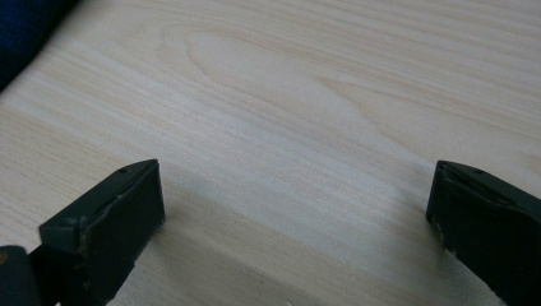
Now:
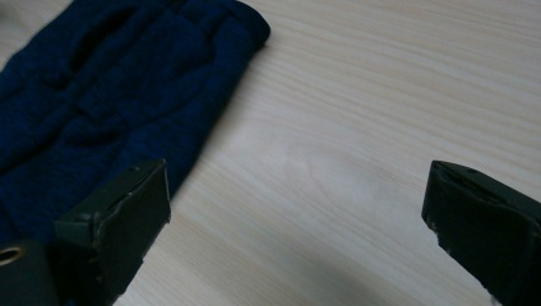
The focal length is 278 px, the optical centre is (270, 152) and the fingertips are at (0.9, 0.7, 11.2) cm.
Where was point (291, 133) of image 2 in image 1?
[167, 15]
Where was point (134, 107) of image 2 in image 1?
out of view
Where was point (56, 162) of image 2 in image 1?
out of view
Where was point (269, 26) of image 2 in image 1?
out of view
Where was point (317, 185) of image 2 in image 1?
[194, 62]
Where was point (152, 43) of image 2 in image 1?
out of view
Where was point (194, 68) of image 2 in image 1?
out of view
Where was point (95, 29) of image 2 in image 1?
out of view
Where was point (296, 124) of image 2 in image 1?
[174, 6]
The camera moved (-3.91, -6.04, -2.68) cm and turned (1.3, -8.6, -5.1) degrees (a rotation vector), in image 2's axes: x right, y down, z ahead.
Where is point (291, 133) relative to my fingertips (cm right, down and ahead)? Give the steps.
Match in image 1: (167, 15)
Lens distortion: small
Corrected for the turn = (167, 15) rotated by (-1.3, 8.6, 5.1) degrees = (225, 22)
Disparity in y = 22 - 133 = -111 px
Pixels from centre = 22 - 152 = -130 px
Depth = (focal length * move down - pixels from centre * move ahead) / disparity = (278 * (-6.04) - (-130) * (-2.68)) / (-111) = (-1679.12 - 348.4) / (-111) = -2027.52 / (-111) = 18.3 cm
Right of the camera = (x - centre x) * depth / focal length = (291 - 270) * 18.3 / 278 = 1.4 cm
Down from the camera = (y - centre y) * depth / focal length = (133 - 152) * 18.3 / 278 = -1.3 cm
Offset = (right, down, depth) - fingertips = (1.4, -1.3, 18.3) - (0.9, 0.7, 11.2) = (0.5, -2.0, 7.1) cm
Is that point where the fingertips would close? no
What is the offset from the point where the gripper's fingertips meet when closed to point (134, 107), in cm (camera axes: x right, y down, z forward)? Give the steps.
Match in image 1: out of view, so can't triangulate
Estimated depth ≈ 20.0 cm
Right of the camera = (x - centre x) * depth / focal length = (134 - 270) * 20.0 / 278 = -9.8 cm
Down from the camera = (y - centre y) * depth / focal length = (107 - 152) * 20.0 / 278 = -3.2 cm
Offset = (right, down, depth) - fingertips = (-9.8, -3.2, 20.0) - (0.9, 0.7, 11.2) = (-10.7, -3.9, 8.8) cm
Is that point where the fingertips would close? no
